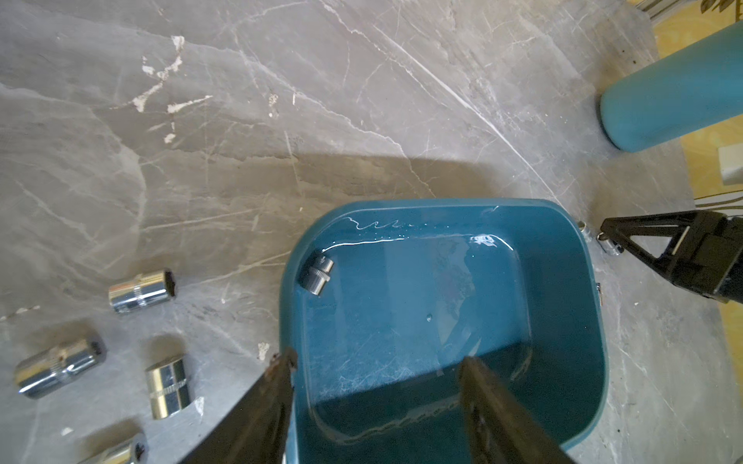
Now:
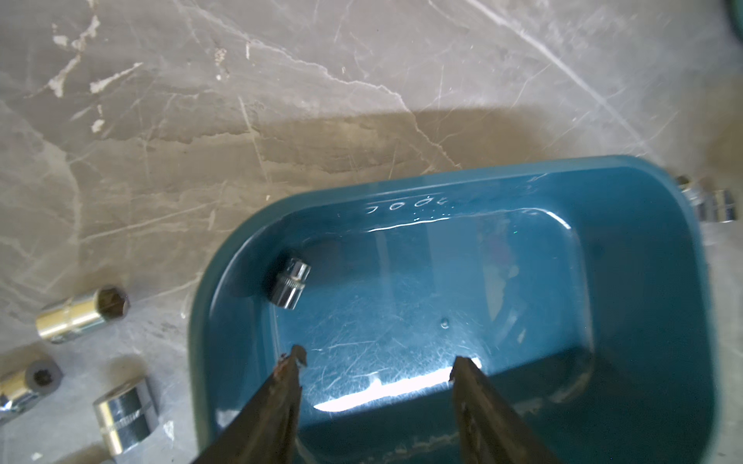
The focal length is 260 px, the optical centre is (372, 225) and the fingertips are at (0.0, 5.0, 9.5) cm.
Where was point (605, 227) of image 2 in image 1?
[535, 250]
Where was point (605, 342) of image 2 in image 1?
[539, 338]
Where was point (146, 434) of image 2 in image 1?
[188, 402]
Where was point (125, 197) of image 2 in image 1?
[185, 197]
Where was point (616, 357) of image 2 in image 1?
[546, 349]
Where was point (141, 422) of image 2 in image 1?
[184, 391]
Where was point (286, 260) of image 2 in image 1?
[316, 258]
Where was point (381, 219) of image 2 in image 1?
[387, 233]
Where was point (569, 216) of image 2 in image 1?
[512, 242]
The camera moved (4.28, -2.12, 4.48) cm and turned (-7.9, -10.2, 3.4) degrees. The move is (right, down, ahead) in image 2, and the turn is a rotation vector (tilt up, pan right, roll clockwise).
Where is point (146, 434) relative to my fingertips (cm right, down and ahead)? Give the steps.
Same point in image 1: (188, 402)
Lens distortion: small
Without the rotation = (188, 402) rotated by (7.9, 10.2, -3.4) degrees = (268, 348)
Shift in x = 268 - 146 = 122 px
Pixels from centre = 268 - 372 = -104 px
Depth = (focal length * move right - pixels from centre * move ahead) / shift = (260 * 4.28 - (-104) * 4.48) / 122 = (1112.8 - (-465.92)) / 122 = 1578.72 / 122 = 12.9 cm
Right of the camera: about -11.3 cm
Down from the camera: about 9.8 cm
Offset = (right, down, depth) - fingertips = (-11.3, 9.8, 12.9) - (0.0, 5.0, 9.5) = (-11.3, 4.8, 3.4) cm
Is that point where the fingertips would close? no
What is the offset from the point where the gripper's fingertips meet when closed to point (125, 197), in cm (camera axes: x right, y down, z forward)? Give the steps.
Same point in image 1: (185, 197)
Lens distortion: small
Without the rotation = (185, 197) rotated by (7.9, 10.2, -3.4) degrees = (243, 174)
Shift in x = 243 - 125 = 118 px
Pixels from centre = 243 - 372 = -129 px
Depth = (focal length * move right - pixels from centre * move ahead) / shift = (260 * 4.28 - (-129) * 4.48) / 118 = (1112.8 - (-577.92)) / 118 = 1690.72 / 118 = 14.3 cm
Right of the camera: about -13.7 cm
Down from the camera: about -1.4 cm
Offset = (right, down, depth) - fingertips = (-13.7, -1.4, 14.3) - (0.0, 5.0, 9.5) = (-13.7, -6.4, 4.8) cm
Is that point where the fingertips would close? no
